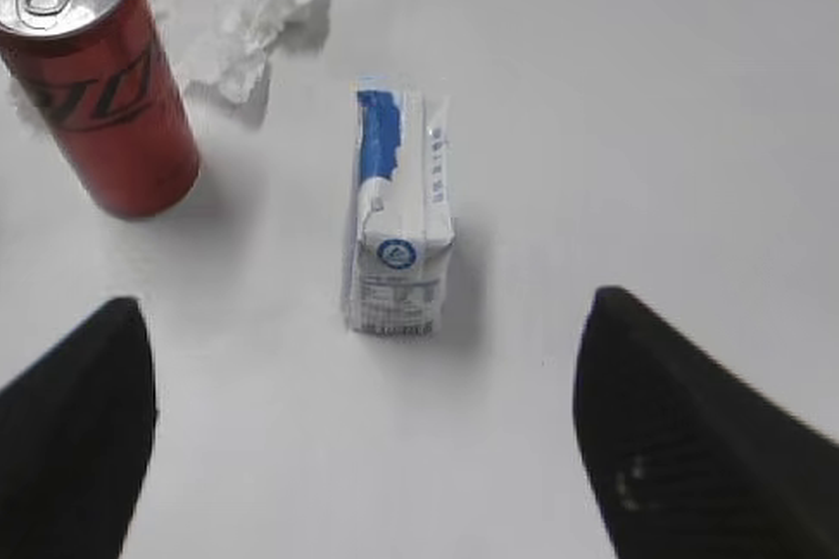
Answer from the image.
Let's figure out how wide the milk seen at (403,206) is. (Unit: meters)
Around 0.033 m across.
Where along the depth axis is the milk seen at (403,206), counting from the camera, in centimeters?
I'd say 28.7 cm.
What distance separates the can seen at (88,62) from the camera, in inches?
Somewhere near 11.3 in.
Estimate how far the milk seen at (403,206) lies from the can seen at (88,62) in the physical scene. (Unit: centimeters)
11.7 cm or so.
